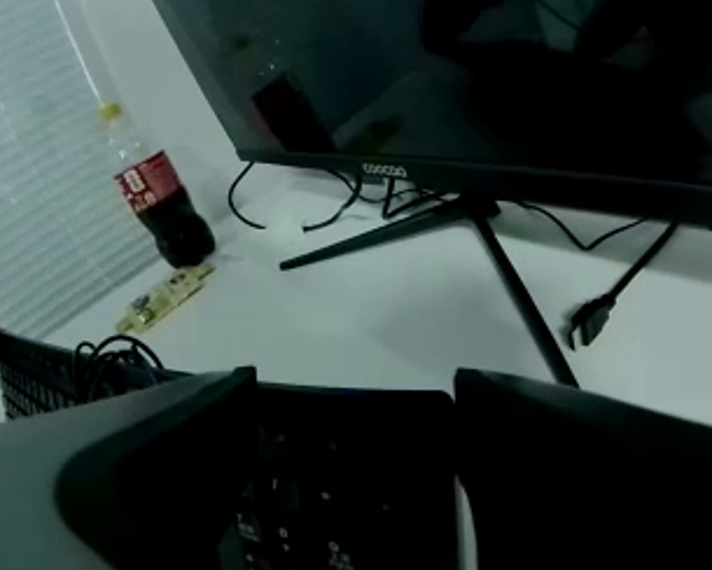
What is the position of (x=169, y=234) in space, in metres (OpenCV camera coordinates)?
(-0.263, -0.063, 0.459)

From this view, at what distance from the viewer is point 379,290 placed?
1.012ft

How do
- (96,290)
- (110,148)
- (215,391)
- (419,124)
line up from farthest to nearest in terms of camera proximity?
(96,290) → (110,148) → (419,124) → (215,391)

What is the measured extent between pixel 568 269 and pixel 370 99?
18.9 cm

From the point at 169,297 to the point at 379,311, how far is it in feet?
0.95

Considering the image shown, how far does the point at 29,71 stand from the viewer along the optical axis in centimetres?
37.8

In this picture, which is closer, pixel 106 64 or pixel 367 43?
pixel 367 43

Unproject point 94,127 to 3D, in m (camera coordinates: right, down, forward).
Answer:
(-0.453, -0.251, 0.480)

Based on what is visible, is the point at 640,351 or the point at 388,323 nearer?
the point at 640,351

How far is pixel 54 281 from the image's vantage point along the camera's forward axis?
51.3 centimetres

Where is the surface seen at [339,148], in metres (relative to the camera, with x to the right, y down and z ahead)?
(-0.013, -0.106, 0.260)

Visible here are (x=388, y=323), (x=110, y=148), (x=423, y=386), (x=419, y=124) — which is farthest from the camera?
(x=110, y=148)

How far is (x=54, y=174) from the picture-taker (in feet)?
1.52

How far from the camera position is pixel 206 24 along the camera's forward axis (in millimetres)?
263

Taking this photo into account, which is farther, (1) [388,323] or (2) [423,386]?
(1) [388,323]

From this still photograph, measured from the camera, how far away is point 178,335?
1.205 ft

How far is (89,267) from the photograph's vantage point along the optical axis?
1.796 feet

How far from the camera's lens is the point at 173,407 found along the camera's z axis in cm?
7.0

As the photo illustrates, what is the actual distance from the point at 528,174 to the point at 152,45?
2.092 ft

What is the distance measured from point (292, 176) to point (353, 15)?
536 millimetres

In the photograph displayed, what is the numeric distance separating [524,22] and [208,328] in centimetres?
36.5

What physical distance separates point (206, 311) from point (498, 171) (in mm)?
337

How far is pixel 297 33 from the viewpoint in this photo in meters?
0.19
